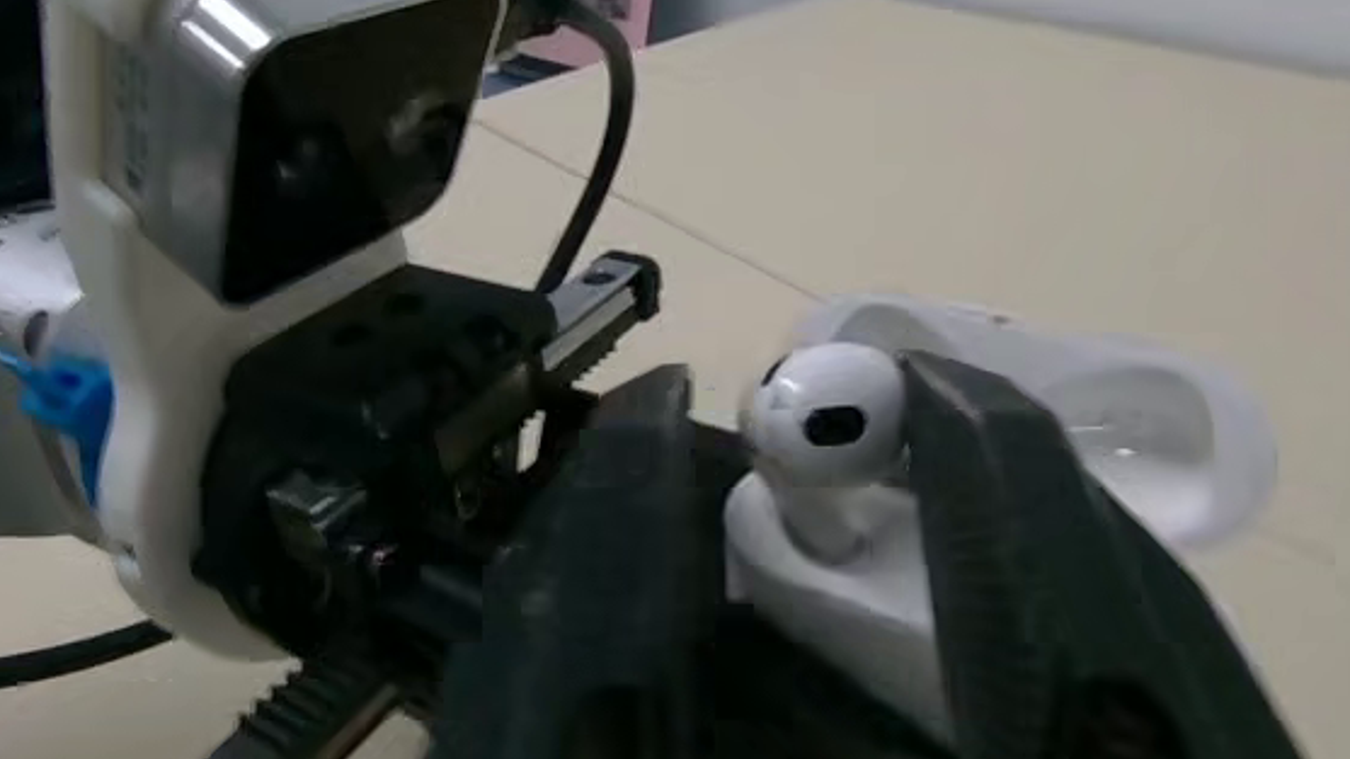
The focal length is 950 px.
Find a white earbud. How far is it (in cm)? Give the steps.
Pixel: (825, 413)
Opposite edges: (747, 408), (889, 472)
Apparent size = √((889 - 747)² + (472 - 408)²) = 156 px
True size ≈ 1.5 cm
Distance = focal length · true size / apparent size = 950 · 1.5 / 156 = 9.1 cm
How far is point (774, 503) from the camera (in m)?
0.11
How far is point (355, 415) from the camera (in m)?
0.12
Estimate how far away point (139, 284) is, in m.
0.11
